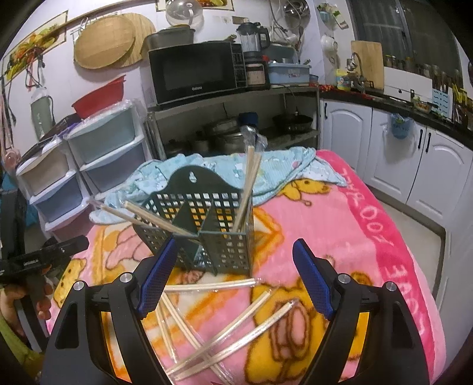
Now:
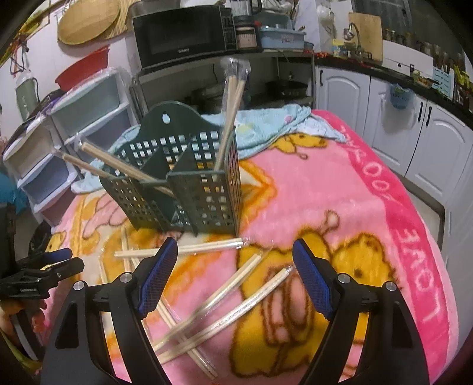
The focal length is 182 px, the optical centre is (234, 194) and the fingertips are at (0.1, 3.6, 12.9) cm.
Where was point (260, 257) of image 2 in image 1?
[269, 294]
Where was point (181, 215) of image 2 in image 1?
[203, 256]
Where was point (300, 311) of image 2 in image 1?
[300, 335]
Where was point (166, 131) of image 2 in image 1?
[192, 188]
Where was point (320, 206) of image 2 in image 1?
[320, 251]
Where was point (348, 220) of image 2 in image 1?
[342, 262]
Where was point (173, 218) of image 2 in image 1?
[195, 258]
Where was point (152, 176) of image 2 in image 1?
[181, 228]
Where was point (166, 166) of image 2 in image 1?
[190, 216]
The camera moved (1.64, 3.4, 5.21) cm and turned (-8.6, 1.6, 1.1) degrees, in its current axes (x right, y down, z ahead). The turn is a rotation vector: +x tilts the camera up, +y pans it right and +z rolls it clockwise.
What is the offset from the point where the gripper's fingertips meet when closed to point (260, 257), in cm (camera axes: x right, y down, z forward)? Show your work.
Match in image 1: (269, 294)
Lens distortion: too large to triangulate
Depth by eye ≈ 20.5 cm
Right of the camera ≈ 3.0 cm
Down from the camera ≈ 7.5 cm
From the fingertips = (right, down, depth) − fingertips = (3.0, 7.5, 20.5) − (0.1, 3.6, 12.9) = (2.9, 3.9, 7.6) cm
Between the fingers? no
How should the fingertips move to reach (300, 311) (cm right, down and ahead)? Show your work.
Match in image 1: (300, 335)
Lens distortion: too large to triangulate
Depth by eye ≈ 15.2 cm
Right of the camera ≈ 6.8 cm
Down from the camera ≈ 12.1 cm
From the fingertips = (right, down, depth) − fingertips = (6.8, 12.1, 15.2) − (0.1, 3.6, 12.9) = (6.7, 8.5, 2.3) cm
Between the fingers? no
